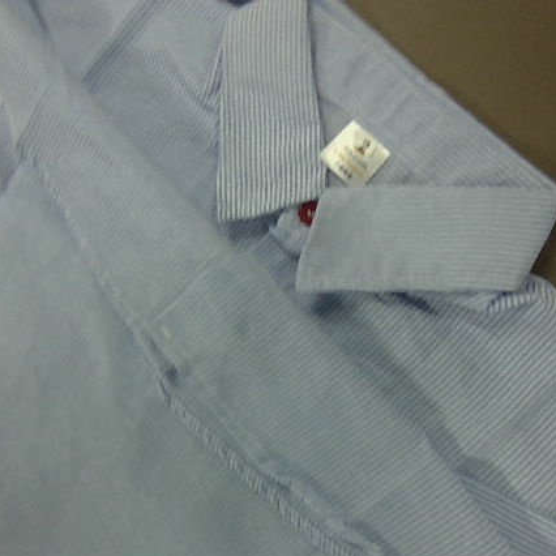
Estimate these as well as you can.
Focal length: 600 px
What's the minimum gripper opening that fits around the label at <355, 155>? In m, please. 0.026 m
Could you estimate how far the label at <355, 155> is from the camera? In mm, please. 281 mm
